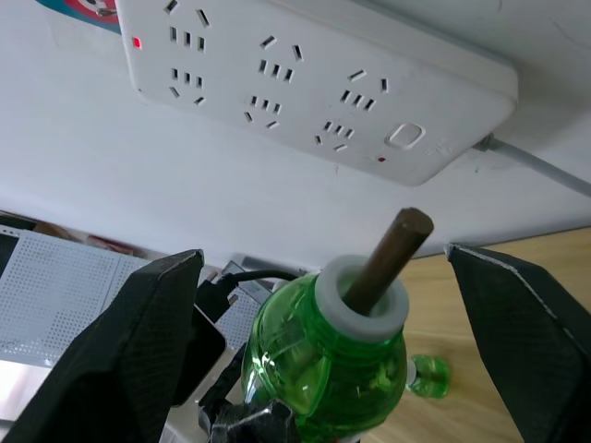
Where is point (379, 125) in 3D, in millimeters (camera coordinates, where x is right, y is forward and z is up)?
(43, 181, 50)

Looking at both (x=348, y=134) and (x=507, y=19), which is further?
(x=348, y=134)

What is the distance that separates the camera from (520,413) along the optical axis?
7.3cm

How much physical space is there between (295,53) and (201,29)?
4.0 cm

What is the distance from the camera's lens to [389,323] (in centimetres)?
8.7

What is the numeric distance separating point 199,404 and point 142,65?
162mm

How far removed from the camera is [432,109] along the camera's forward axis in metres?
0.165

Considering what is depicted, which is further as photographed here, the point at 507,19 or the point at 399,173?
the point at 399,173

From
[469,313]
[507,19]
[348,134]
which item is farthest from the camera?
[348,134]

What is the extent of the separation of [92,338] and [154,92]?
163mm

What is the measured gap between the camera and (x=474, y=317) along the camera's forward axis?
0.295 ft

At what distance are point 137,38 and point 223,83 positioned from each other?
42 mm

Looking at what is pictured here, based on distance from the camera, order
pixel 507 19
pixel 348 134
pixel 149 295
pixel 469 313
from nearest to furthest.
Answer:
1. pixel 149 295
2. pixel 469 313
3. pixel 507 19
4. pixel 348 134

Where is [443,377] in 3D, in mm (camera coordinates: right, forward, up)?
(160, 382, -164)

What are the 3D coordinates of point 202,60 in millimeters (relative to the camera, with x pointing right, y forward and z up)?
(-42, 164, 75)

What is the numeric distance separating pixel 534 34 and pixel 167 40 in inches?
6.15

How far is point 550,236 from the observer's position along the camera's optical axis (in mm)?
316

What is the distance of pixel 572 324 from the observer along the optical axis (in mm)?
62

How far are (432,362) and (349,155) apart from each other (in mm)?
288

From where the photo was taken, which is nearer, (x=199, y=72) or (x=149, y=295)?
(x=149, y=295)

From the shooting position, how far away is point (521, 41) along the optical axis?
5.95 inches

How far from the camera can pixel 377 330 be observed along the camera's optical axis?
84 millimetres

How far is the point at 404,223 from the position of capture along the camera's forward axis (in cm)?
7.8
